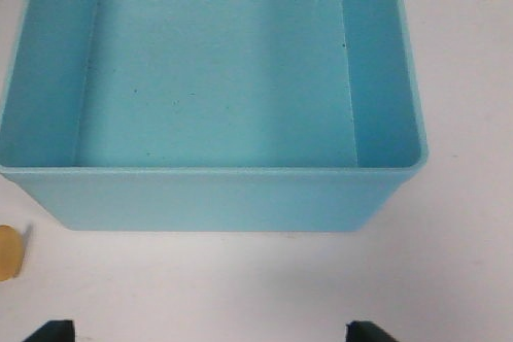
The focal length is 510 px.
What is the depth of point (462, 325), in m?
0.349
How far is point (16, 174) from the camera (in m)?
0.290
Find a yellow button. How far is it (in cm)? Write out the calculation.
Location: (4, 246)
Edges: (4, 226), (4, 279)
Apparent size = 279 - 226 = 53 px
Physical size ≈ 3.8 cm
Depth = focal length * physical size / apparent size = 510 * 3.8 / 53 = 36.6 cm
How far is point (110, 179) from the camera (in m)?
0.294
